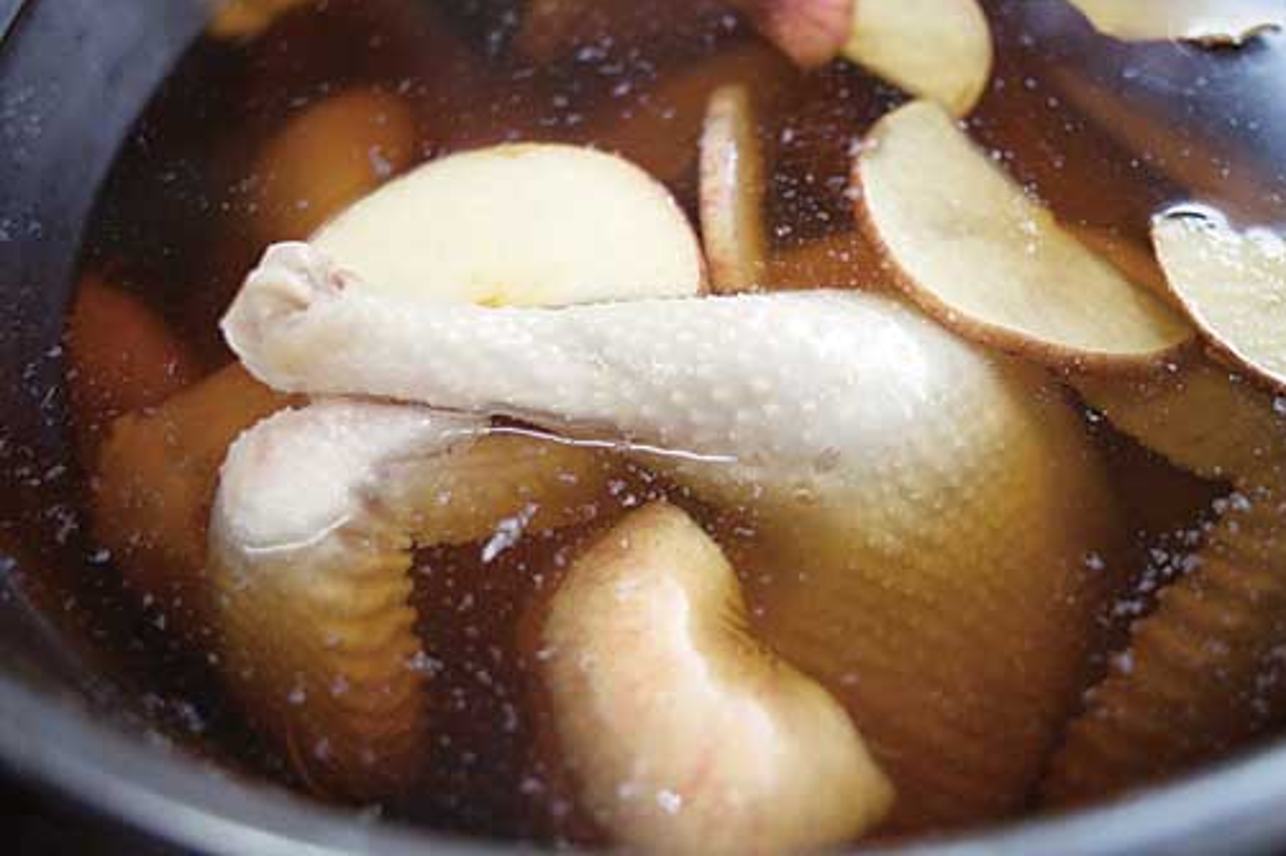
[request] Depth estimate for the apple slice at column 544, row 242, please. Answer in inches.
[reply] It's 15.3 in away.
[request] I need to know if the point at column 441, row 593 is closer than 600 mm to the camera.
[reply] yes
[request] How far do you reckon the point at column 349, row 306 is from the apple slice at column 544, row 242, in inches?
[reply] Straight line: 2.0 in.
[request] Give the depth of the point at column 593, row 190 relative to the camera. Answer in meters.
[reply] Approximately 0.397 m.
